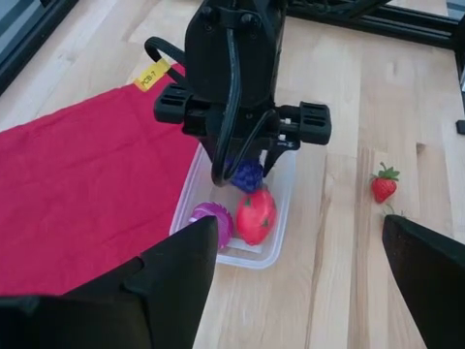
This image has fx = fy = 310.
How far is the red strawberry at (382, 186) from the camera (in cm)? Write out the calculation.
Real span ≈ 5.0 cm
Edges: (375, 200), (392, 169)
Apparent span = √((392 − 375)² + (200 − 169)²) = 35 px
Distance = focal length × real span ÷ apparent span = 310 × 5.0 ÷ 35 = 44.3 cm
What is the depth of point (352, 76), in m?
0.557
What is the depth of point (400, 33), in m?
0.617
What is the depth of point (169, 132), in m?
0.455
